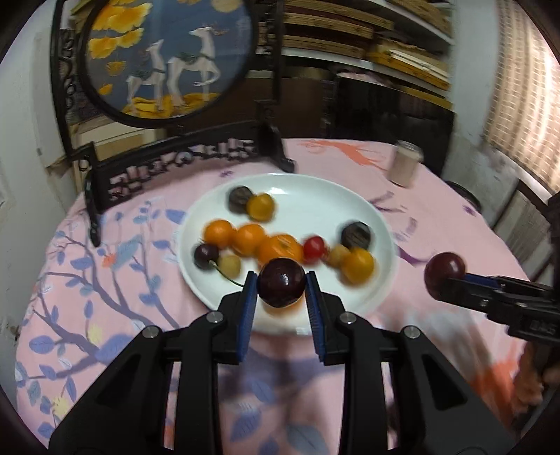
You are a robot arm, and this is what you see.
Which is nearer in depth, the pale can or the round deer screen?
The round deer screen.
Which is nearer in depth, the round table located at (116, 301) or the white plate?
The round table.
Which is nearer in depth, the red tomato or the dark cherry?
The dark cherry.
